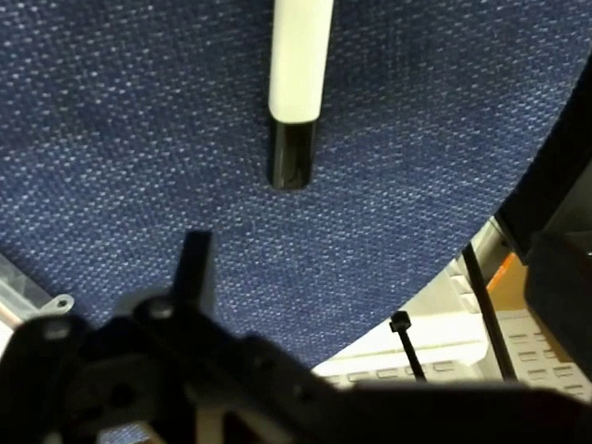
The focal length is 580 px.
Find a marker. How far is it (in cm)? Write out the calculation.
Location: (305, 19)
Edges: (272, 41), (328, 45)
Size in the image = √((328 − 272)² + (45 − 41)²) = 56 px
Real size ≈ 1.9 cm
Depth = focal length × real size ÷ size in the image = 580 × 1.9 ÷ 56 = 19.7 cm
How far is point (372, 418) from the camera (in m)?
0.079
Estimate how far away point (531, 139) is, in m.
0.269
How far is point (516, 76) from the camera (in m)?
0.242
